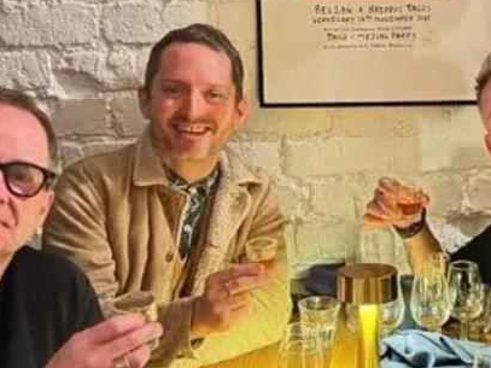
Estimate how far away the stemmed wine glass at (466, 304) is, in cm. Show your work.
Endpoints: (460, 260), (468, 338)
Physical size ≈ 15.0 cm
Size in the image = √((468 − 460)² + (338 − 260)²) = 78 px
Focal length ≈ 950 px
Depth = focal length × physical size / size in the image = 950 × 15.0 / 78 = 182.7 cm
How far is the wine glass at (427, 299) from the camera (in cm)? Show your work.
Endpoints: (431, 266), (431, 331)
Physical size ≈ 12.0 cm
Size in the image = 331 − 266 = 65 px
Depth = focal length × physical size / size in the image = 950 × 12.0 / 65 = 175.4 cm
